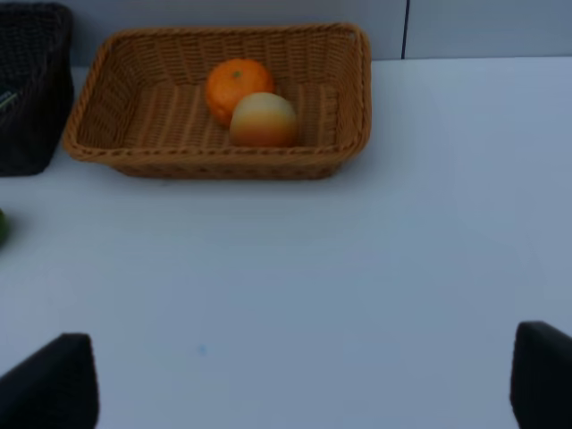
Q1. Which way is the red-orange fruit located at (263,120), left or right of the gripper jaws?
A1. Left.

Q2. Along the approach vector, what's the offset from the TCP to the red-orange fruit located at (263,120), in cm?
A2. 40.1 centimetres.

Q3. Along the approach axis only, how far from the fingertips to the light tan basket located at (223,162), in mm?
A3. 381 millimetres.

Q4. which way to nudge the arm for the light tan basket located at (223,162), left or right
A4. Left.

